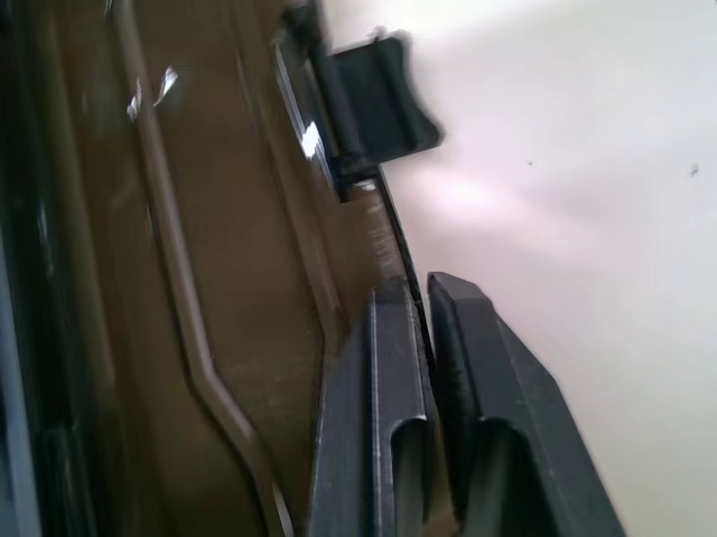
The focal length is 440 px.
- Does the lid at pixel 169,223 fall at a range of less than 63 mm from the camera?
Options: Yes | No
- No
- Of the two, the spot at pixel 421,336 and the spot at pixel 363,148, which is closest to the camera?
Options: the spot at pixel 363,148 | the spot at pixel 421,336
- the spot at pixel 421,336
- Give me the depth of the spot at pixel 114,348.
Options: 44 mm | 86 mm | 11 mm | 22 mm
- 86 mm
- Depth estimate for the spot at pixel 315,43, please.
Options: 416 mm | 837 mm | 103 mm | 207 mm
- 103 mm
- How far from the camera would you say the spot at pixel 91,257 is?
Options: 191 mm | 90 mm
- 90 mm
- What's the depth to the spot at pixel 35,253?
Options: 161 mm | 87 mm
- 87 mm
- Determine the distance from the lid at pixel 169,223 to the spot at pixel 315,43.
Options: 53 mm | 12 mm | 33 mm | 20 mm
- 53 mm
